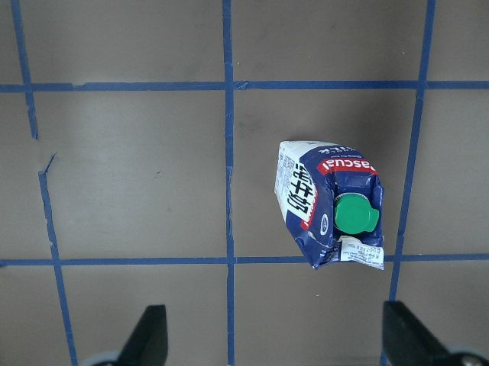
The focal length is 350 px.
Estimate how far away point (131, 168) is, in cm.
46.1
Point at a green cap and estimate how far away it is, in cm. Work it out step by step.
Position in the image: (355, 217)
Edge pixels: (335, 213), (379, 213)
Size in the image = 379 − 335 = 44 px
True size ≈ 3.5 cm
Distance from the camera = focal length × true size ÷ size in the image = 350 × 3.5 ÷ 44 = 27.8 cm
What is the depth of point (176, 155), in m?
0.458
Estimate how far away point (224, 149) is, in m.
0.456
